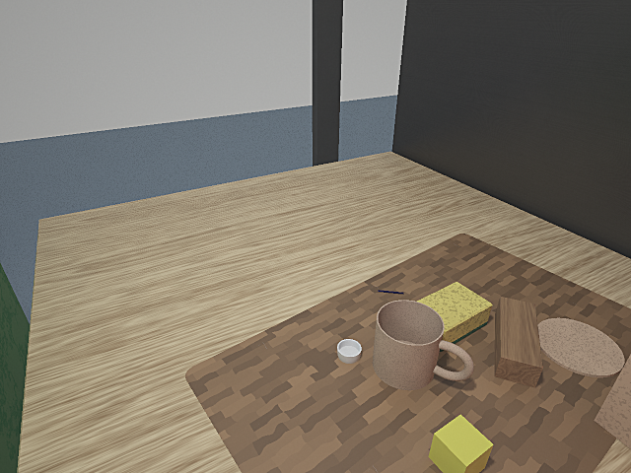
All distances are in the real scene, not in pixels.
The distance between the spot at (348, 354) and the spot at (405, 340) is 8 cm.
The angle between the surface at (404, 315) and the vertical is 0°.
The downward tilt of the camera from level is 30°.
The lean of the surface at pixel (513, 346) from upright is 90°.
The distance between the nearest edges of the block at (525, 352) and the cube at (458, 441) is 10 cm.
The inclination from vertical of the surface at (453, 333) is 1°.
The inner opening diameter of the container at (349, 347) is 3 cm.
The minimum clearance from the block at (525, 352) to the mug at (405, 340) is 5 cm.
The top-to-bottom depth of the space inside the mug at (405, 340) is 7 cm.
